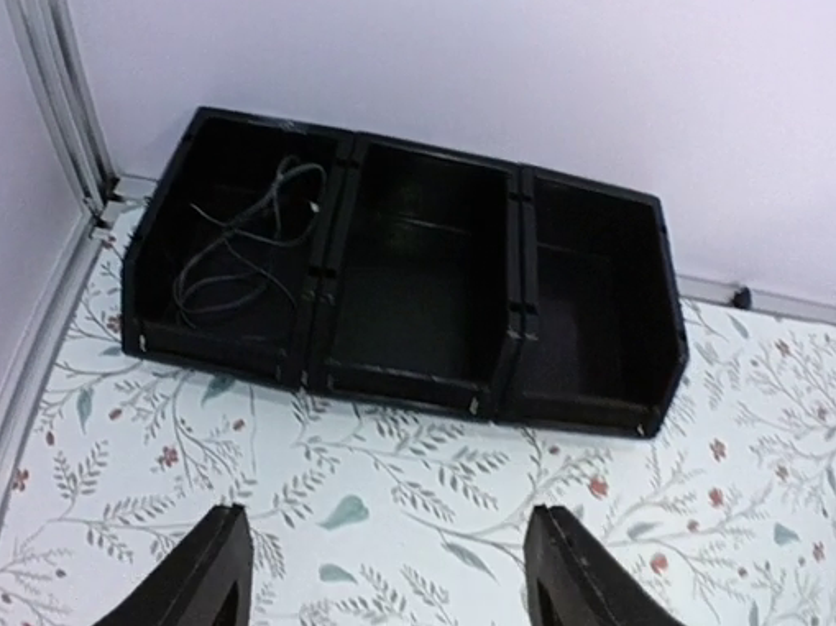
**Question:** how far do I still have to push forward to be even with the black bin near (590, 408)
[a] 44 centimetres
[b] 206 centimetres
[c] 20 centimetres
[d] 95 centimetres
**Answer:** [c] 20 centimetres

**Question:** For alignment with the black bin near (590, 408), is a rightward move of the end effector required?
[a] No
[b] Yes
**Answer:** [b] Yes

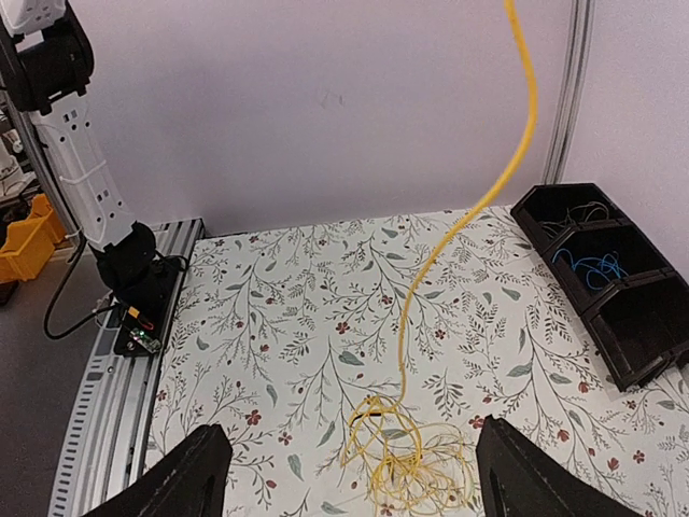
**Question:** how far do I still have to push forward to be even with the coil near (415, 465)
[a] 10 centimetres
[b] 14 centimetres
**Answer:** [b] 14 centimetres

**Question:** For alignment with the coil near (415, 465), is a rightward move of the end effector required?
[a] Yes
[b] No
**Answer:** [a] Yes

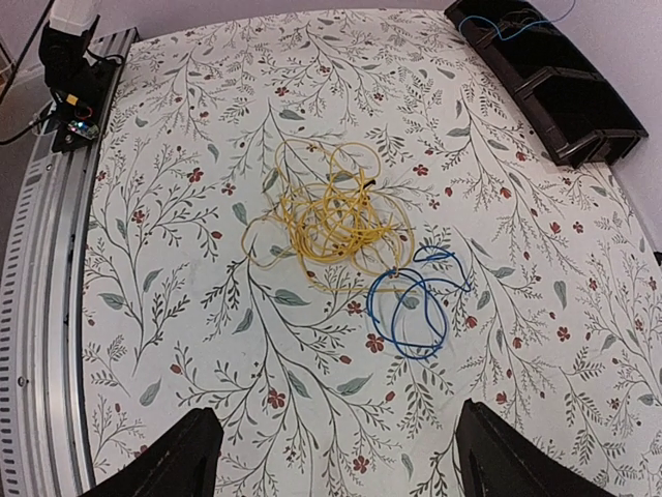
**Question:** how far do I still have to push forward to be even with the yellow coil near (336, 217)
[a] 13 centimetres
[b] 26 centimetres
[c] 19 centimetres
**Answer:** [b] 26 centimetres

